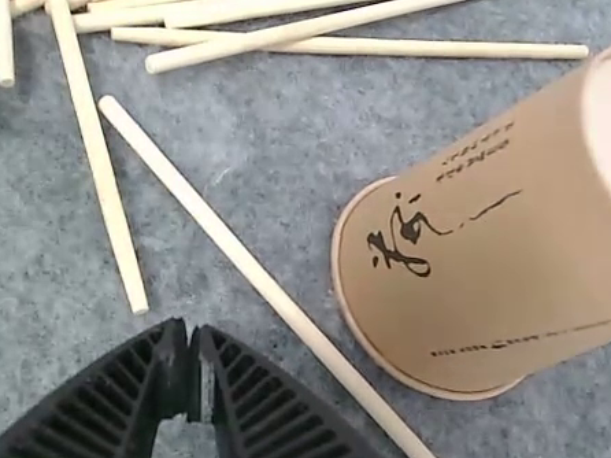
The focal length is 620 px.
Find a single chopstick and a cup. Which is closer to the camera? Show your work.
Single chopstick: pixel (239, 250), depth: about 17.6 cm
Cup: pixel (511, 250), depth: about 12.7 cm
Comparison: 12.7 < 17.6
Answer: cup
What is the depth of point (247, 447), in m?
0.097
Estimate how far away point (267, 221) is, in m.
0.186
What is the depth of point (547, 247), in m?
0.120
